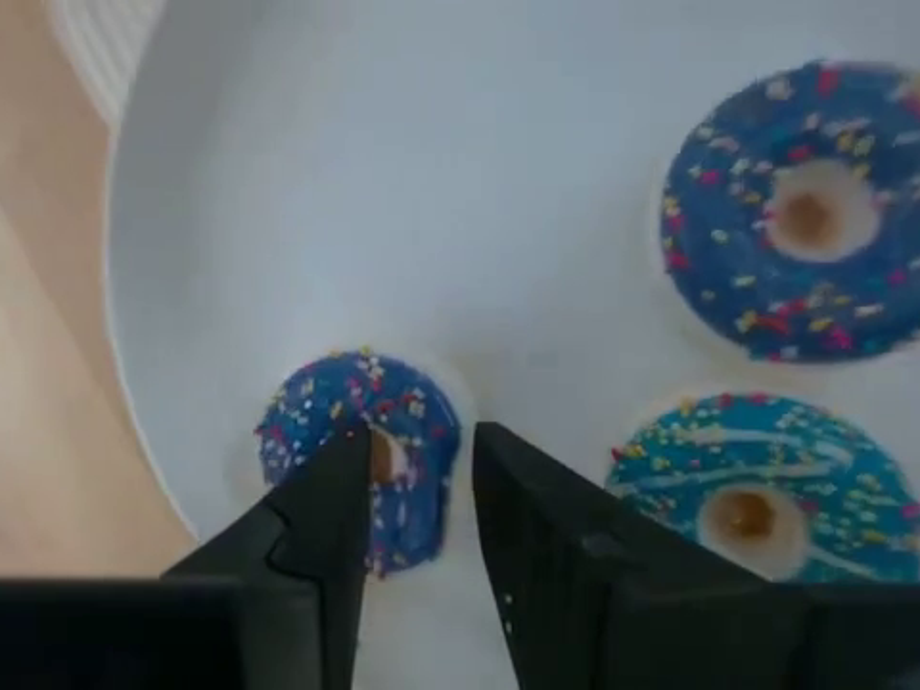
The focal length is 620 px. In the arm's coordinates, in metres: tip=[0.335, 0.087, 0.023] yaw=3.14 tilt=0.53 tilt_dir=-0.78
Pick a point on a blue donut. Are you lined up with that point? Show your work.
Blue donut: at (865, 115)
Where the gripper would land: (444, 442)
Gap right in the image ≈ 0.066 m
Gap up in the image ≈ 0.053 m
Image right, in the arm's axes = (cos(yaw), sin(yaw)) = (cos(3.14), sin(3.14)) = (-1.000, 0.002)
Image up, in the arm's axes = (-sin(yaw), cos(yaw)) = (-0.002, -1.000)
Move = gap right × image right + gap up × image up = 0.066 × (-1.000, 0.002) + 0.053 × (-0.002, -1.000) = (-0.066, -0.053) m
New position = tip + move = (0.335, 0.087) + (-0.066, -0.053) = (0.269, 0.034) m
Distance to move = √((-0.066)² + (-0.053)²) = 0.085 m
Lined up (within 0.02 m)? 0.085 ≥ 0.02, so no
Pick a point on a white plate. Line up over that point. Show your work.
White plate: at (388, 156)
Where the gripper would land: (444, 442)
Gap right in the image ≈ -0.018 m
Gap up in the image ≈ 0.060 m
Image right, in the arm's axes = (cos(yaw), sin(yaw)) = (cos(3.14), sin(3.14)) = (-1.000, 0.002)
Image up, in the arm's axes = (-sin(yaw), cos(yaw)) = (-0.002, -1.000)
Move = gap right × image right + gap up × image up = -0.018 × (-1.000, 0.002) + 0.060 × (-0.002, -1.000) = (0.018, -0.060) m
New position = tip + move = (0.335, 0.087) + (0.018, -0.060) = (0.353, 0.027) m
Distance to move = √(0.018² + (-0.060)²) = 0.063 m
Lined up before the move (within 0.02 m)? 0.063 ≥ 0.02, so no
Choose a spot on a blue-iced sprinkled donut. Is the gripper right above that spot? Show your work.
Blue-iced sprinkled donut: at (733, 439)
Where the gripper would land: (444, 442)
Gap right in the image ≈ 0.048 m
Gap up in the image ≈ 0.003 m
Image right, in the arm's axes = (cos(yaw), sin(yaw)) = (cos(3.14), sin(3.14)) = (-1.000, 0.002)
Image up, in the arm's axes = (-sin(yaw), cos(yaw)) = (-0.002, -1.000)
Move = gap right × image right + gap up × image up = 0.048 × (-1.000, 0.002) + 0.003 × (-0.002, -1.000) = (-0.048, -0.003) m
New position = tip + move = (0.335, 0.087) + (-0.048, -0.003) = (0.287, 0.084) m
Distance to move = √((-0.048)² + (-0.003)²) = 0.048 m
Lined up (within 0.02 m)? 0.048 ≥ 0.02, so no
